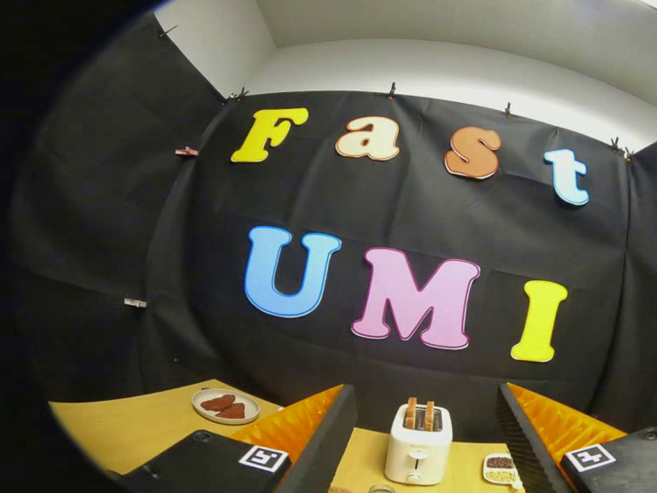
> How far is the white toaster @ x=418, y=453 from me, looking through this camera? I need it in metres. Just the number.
0.378
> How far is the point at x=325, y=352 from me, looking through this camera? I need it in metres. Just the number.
0.837
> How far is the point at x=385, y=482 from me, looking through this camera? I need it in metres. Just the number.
0.375
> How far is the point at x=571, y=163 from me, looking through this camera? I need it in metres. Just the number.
0.786
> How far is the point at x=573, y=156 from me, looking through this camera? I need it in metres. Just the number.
0.792
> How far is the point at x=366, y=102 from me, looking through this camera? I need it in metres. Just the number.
1.116
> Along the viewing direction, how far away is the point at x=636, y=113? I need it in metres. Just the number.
0.845
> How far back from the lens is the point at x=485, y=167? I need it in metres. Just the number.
0.883
